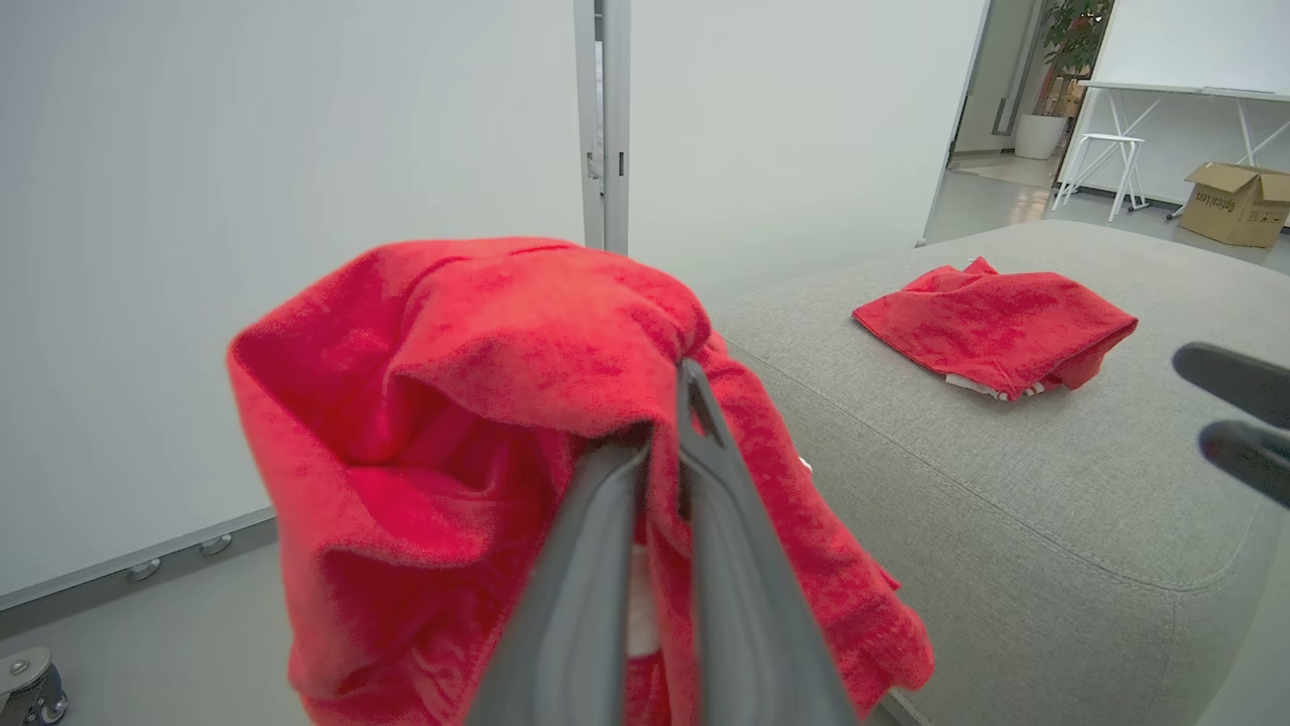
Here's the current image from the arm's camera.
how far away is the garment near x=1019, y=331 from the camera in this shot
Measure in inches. Roughly 16.6 inches from the viewpoint.
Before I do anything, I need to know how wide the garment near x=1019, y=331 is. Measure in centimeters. Just about 10.6 centimeters.
